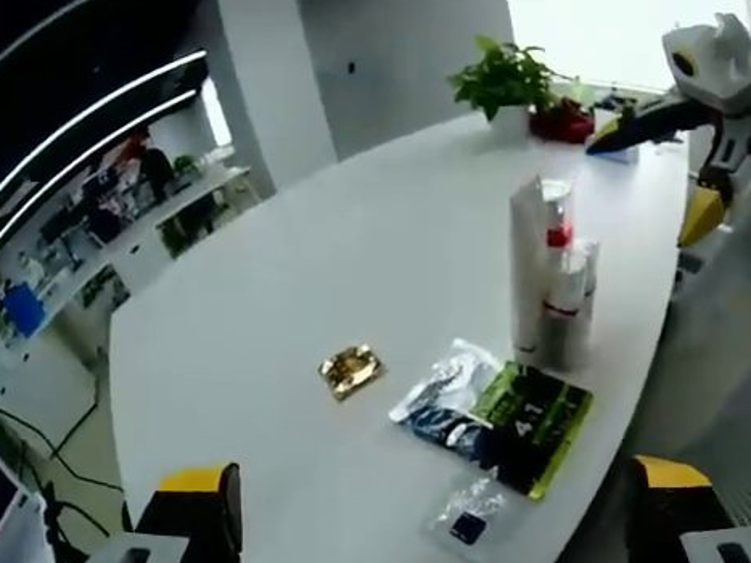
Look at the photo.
Query: How far is the potted plant at 507,84 from where the picture was taken? Tell me briefly.
Result: 81.4 centimetres, roughly.
Query: Determine the physical width of the gold foil packet. Answer in a sentence.
Result: It's about 6.3 centimetres across.
